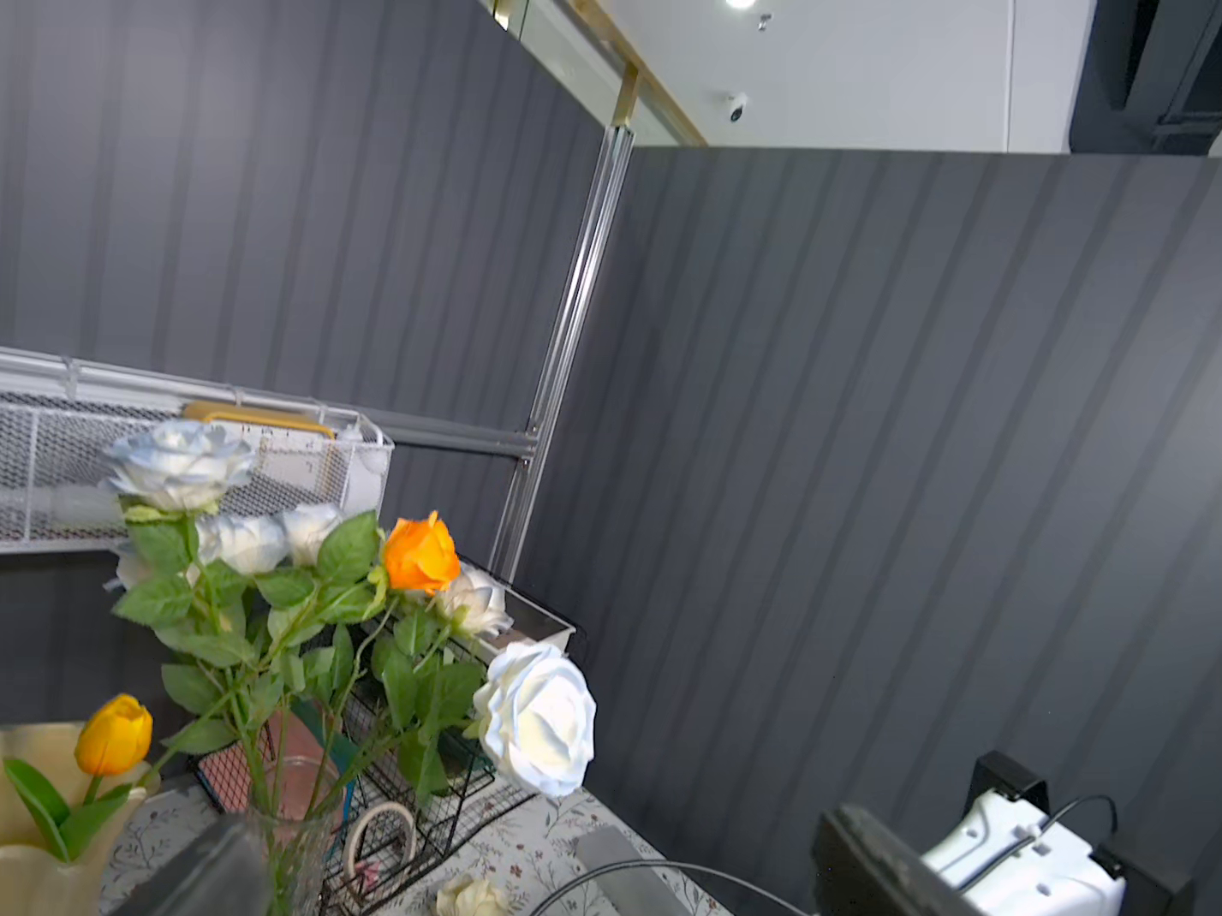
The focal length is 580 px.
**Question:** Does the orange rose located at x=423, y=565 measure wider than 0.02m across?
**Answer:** Yep.

